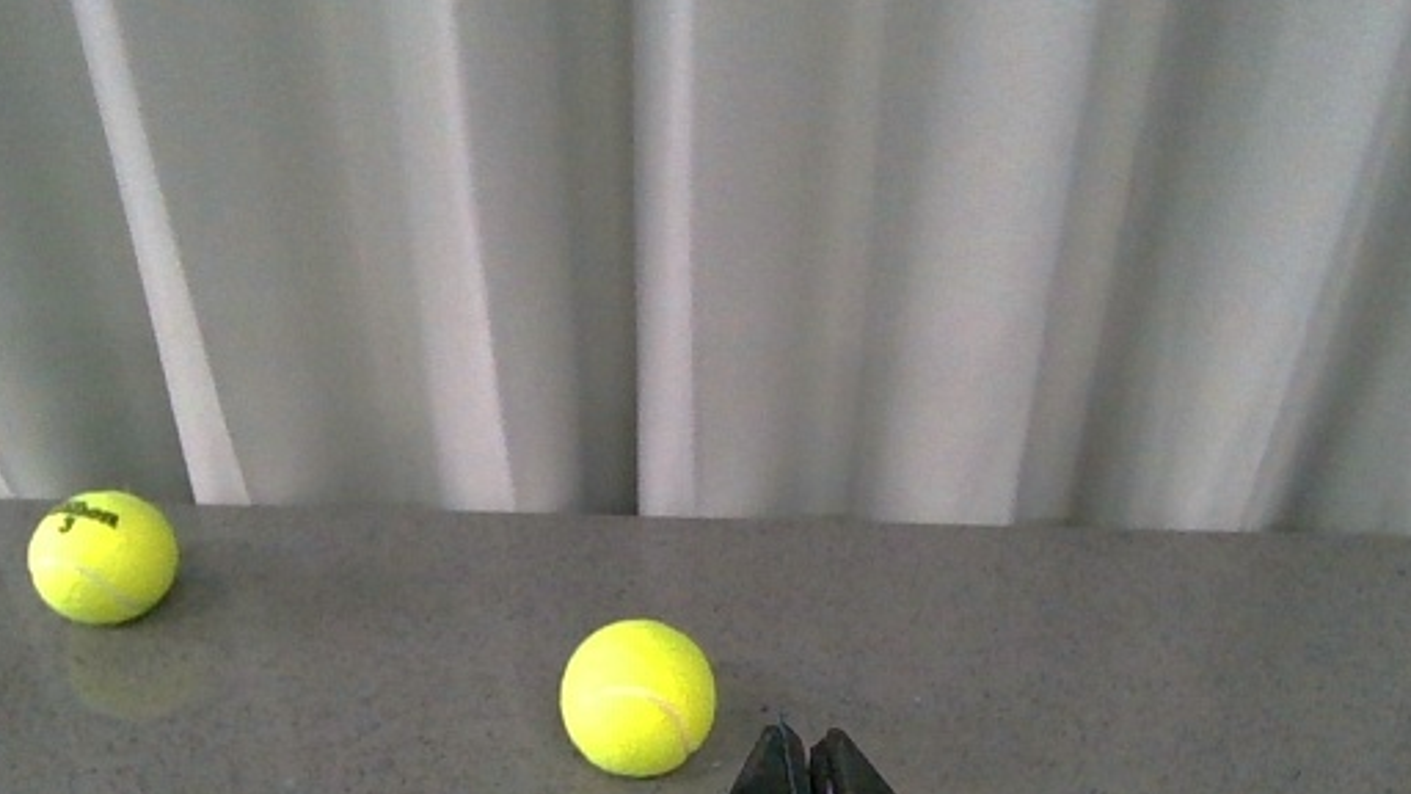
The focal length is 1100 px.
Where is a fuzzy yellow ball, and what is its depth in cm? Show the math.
Position in the image: (637, 685)
Opposite edges: (560, 698), (715, 698)
Span in pixels = 715 - 560 = 155 px
Physical span: about 6.5 cm
Distance = focal length * physical span / span in pixels = 1100 * 6.5 / 155 = 46.1 cm
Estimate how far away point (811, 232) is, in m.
0.607
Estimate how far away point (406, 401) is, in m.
0.673
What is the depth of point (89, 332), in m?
0.661
